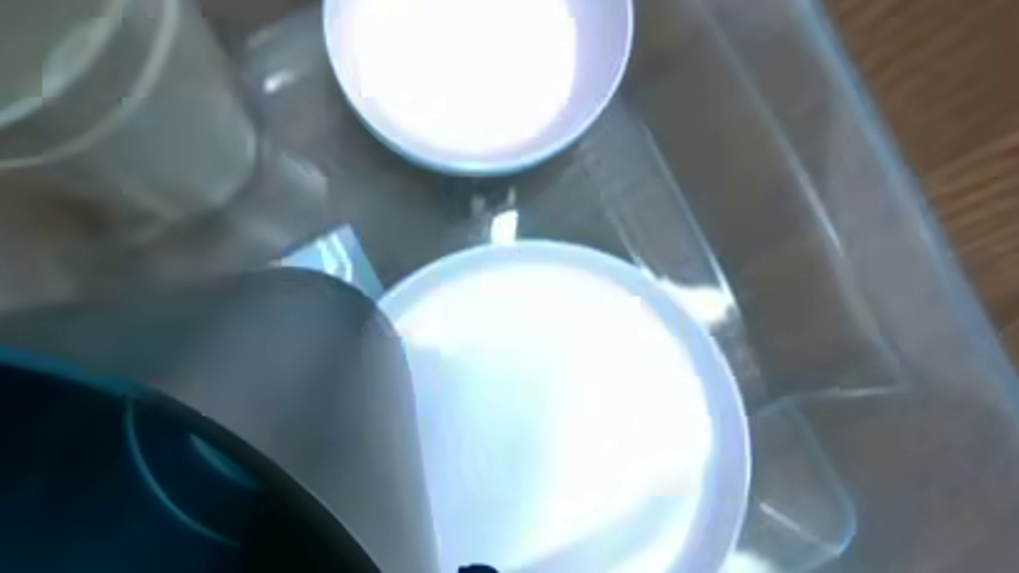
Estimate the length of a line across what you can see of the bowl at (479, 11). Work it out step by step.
Real span ~ 12.4 cm
Opposite edges: (322, 19), (634, 19)
Span in the image = 634 - 322 = 312 px
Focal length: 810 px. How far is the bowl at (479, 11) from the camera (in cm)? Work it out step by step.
Distance from the camera = focal length * real span / span in the image = 810 * 12.4 / 312 = 32.2 cm
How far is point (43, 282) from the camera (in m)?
0.31
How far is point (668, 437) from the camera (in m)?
0.37
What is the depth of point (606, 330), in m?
0.36
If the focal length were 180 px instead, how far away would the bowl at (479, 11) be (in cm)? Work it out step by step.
Distance from the camera = focal length * real span / span in the image = 180 * 12.4 / 312 = 7.2 cm
